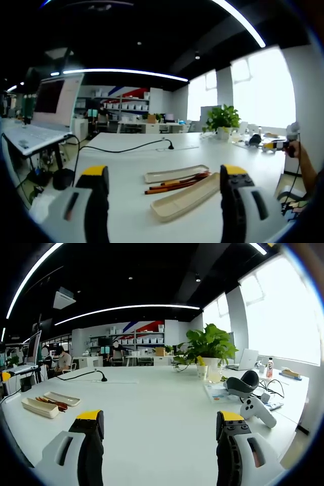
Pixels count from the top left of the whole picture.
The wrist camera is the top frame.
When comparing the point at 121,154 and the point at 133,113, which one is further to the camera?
the point at 133,113

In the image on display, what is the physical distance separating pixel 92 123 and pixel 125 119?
4.967ft

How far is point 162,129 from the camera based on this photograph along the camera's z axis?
4.167 meters

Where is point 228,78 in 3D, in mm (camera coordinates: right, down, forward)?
(1742, -1109, 2395)

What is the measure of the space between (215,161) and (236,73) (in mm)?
2796

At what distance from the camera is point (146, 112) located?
4921mm

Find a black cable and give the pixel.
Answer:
[127,150]

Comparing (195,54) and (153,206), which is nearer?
(153,206)

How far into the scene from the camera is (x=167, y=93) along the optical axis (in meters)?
5.472

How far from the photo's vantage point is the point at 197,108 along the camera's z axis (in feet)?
12.310

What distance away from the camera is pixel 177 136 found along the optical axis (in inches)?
45.07

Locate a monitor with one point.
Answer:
[51, 101]

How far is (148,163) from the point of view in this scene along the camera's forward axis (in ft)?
1.357

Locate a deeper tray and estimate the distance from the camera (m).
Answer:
(186, 196), 0.209 m

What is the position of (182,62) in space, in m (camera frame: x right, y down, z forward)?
(0.537, -1.838, 3.046)

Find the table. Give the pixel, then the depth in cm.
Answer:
[126,167], 35.0 cm

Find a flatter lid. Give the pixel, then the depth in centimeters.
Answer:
(175, 174), 33.3 centimeters

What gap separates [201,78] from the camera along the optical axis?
11.766 feet

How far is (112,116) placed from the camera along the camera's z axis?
14.118 ft

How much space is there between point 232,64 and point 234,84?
0.621 meters

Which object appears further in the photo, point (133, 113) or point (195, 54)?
point (133, 113)

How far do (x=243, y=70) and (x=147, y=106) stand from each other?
4190 mm
